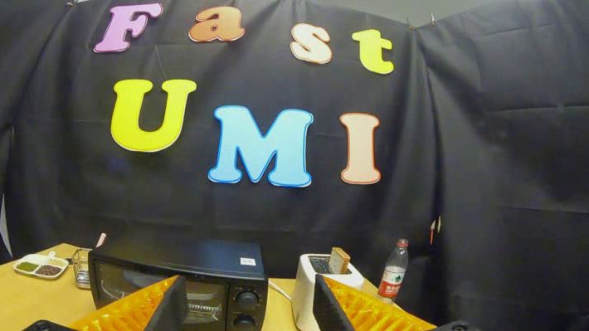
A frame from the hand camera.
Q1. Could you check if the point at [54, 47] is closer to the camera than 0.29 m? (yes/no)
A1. no

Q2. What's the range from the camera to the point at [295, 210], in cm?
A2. around 91.9 cm

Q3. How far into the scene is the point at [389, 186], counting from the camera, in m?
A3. around 0.964 m

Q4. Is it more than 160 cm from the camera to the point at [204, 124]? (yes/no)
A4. no

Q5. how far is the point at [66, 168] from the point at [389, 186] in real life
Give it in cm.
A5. around 125.2 cm

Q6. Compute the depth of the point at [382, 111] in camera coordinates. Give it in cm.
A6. around 99.9 cm

